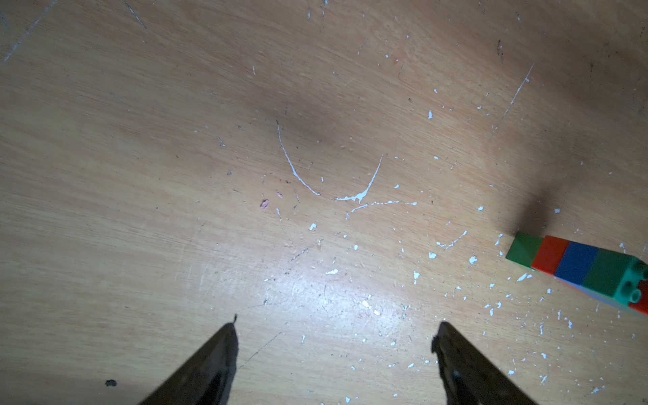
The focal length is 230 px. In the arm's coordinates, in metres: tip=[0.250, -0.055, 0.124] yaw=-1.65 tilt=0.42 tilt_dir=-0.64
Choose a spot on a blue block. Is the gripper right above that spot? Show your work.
Blue block: at (574, 266)
Where the gripper would land: (299, 246)
Error right in the picture ≈ 0.217 m
Error up in the picture ≈ -0.009 m
Picture right, in the arm's axes = (cos(yaw), sin(yaw)) = (cos(-1.65), sin(-1.65)) = (-0.079, -0.997)
Picture up, in the arm's axes = (-sin(yaw), cos(yaw)) = (0.997, -0.079)
Move = error right × picture right + error up × picture up = 0.217 × (-0.079, -0.997) + (-0.009) × (0.997, -0.079) = (-0.026, -0.216) m
Goal = tip + move = (0.250, -0.055) + (-0.026, -0.216) = (0.224, -0.271) m
Length of the move = √((-0.026)² + (-0.216)²) = 0.218 m
Lined up (within 0.02 m)? 0.218 ≥ 0.02, so no
